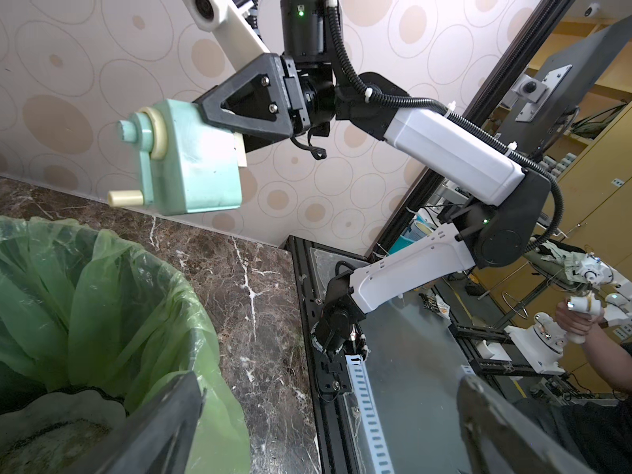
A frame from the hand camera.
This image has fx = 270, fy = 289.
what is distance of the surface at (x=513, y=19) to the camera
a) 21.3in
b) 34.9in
a)
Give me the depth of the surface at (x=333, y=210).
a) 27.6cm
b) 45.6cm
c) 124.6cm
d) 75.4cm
d)
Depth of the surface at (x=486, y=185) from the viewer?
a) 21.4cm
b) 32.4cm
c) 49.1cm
b)
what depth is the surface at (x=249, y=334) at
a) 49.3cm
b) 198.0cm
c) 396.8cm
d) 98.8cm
a)
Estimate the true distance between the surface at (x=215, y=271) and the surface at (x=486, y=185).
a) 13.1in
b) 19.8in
b)
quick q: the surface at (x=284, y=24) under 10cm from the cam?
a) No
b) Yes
a)
